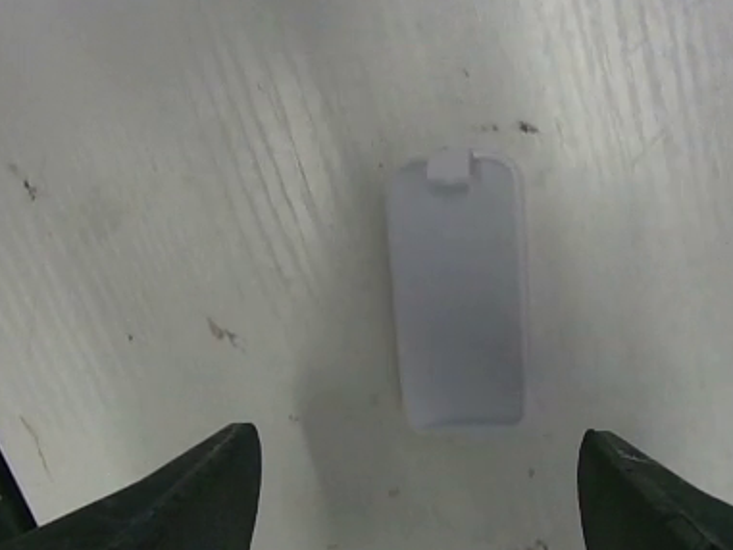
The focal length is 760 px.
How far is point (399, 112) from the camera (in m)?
0.15
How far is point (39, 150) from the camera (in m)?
0.16
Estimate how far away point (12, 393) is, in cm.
17.9
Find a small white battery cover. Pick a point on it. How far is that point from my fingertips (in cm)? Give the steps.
Where the fingertips would meet: at (415, 444), depth ~ 14.9 cm
Small white battery cover: at (454, 202), depth ~ 15.6 cm
Ahead = object depth - fingertip depth = 15.6 - 14.9 = 0.7 cm
Right of the fingertips ~ 0.8 cm
Down from the fingertips ~ -4.9 cm
Straight-line distance = sqrt(ahead**2 + right**2 + down**2) = sqrt(0.7**2 + 0.8**2 + (-4.9)**2) = 5.0 cm
